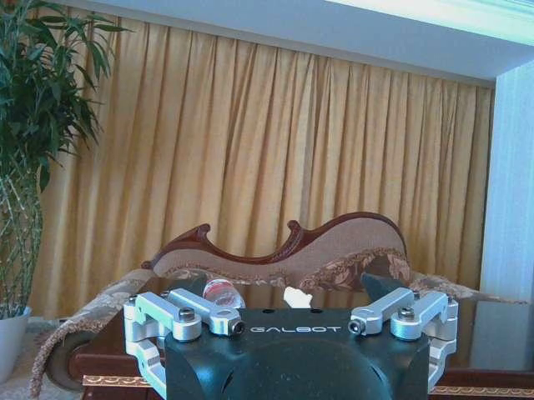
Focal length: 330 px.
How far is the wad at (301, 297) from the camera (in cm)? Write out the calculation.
True size ≈ 6.6 cm
Endpoints: (283, 297), (312, 297)
Apparent size = 312 − 283 = 29 px
Depth = focal length × true size / apparent size = 330 × 6.6 / 29 = 75.1 cm
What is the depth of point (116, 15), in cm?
244.9
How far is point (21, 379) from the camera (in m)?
1.716
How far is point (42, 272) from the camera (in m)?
2.335
